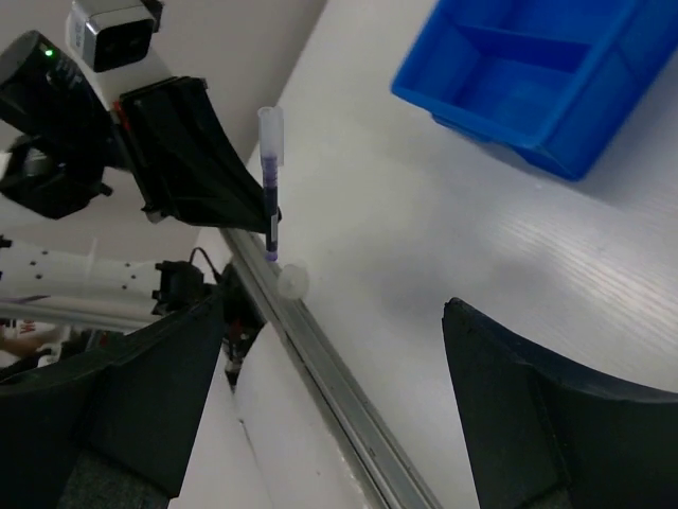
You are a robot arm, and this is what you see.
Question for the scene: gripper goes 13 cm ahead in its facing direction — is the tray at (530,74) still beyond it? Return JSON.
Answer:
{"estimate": true}
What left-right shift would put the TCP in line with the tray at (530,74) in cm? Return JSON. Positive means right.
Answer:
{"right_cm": 18}
